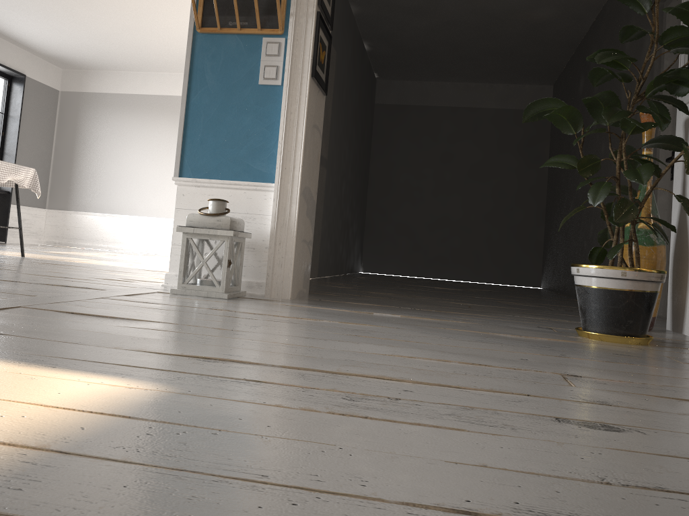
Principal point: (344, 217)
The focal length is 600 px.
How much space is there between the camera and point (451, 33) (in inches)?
281

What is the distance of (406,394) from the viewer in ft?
3.71

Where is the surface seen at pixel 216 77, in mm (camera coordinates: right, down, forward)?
(-699, -763, 3245)

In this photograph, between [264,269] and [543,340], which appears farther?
[264,269]

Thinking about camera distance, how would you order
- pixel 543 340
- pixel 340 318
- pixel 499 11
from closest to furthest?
pixel 543 340, pixel 340 318, pixel 499 11

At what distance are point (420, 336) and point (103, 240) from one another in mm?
8839

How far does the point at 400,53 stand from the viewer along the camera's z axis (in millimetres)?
7981

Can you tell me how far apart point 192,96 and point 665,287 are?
341cm

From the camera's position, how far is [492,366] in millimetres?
1526

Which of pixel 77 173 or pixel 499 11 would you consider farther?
pixel 77 173

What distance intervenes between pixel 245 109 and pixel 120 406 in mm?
2476

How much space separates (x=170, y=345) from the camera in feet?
4.75

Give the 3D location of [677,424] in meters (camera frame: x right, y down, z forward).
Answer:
(0.60, 0.37, 1.07)

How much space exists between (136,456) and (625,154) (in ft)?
7.45

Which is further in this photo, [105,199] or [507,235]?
[105,199]

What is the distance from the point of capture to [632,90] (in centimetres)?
489

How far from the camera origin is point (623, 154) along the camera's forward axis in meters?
2.42

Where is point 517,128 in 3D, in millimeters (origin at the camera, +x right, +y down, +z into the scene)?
(2567, -1321, 8853)

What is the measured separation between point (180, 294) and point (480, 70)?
6683 mm

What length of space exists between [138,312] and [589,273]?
1705mm

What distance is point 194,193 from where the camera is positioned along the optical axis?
3.21 m

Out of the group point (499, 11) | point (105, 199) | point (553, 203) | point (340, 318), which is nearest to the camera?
point (340, 318)

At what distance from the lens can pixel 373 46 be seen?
781 centimetres
